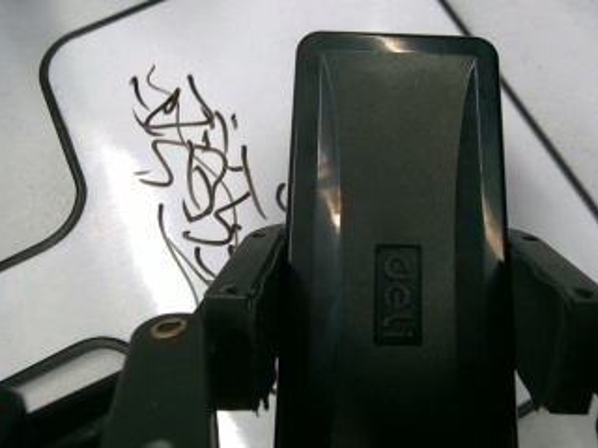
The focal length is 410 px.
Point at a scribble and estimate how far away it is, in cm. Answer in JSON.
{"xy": [191, 137], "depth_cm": 15.3}
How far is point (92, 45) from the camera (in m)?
0.166
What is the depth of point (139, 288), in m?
0.138
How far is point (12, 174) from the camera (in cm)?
15.4
